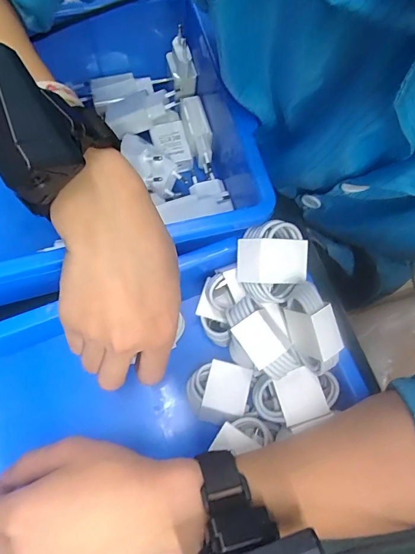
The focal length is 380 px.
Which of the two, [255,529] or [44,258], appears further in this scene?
[44,258]

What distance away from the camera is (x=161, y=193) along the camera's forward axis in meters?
0.368

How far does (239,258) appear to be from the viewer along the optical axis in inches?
11.96

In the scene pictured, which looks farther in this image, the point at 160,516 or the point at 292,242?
the point at 292,242

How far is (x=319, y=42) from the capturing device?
22.0cm

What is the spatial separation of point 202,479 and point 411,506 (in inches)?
4.85

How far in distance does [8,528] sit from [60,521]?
29mm

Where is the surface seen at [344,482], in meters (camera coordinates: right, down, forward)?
(0.081, 0.121, 0.223)

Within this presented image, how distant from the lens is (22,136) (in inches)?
6.36

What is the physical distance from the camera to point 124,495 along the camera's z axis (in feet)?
0.722

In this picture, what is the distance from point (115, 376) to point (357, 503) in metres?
0.167

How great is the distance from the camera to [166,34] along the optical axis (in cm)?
38.0

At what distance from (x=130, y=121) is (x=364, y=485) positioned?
36.0cm

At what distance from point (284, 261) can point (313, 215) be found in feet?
0.384

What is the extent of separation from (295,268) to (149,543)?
0.674 ft

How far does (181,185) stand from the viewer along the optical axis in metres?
0.380

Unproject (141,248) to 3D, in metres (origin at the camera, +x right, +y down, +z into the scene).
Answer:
(-0.039, -0.017, 0.221)

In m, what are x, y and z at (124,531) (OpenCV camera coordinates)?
(-0.047, 0.144, 0.214)

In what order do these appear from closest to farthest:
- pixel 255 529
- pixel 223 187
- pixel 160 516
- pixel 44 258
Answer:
pixel 255 529, pixel 160 516, pixel 44 258, pixel 223 187

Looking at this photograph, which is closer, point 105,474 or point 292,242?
point 105,474

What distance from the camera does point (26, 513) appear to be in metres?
0.212

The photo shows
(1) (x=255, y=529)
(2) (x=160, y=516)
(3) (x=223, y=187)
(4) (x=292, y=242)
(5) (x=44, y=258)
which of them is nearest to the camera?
(1) (x=255, y=529)

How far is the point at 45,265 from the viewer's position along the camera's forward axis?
0.268 m
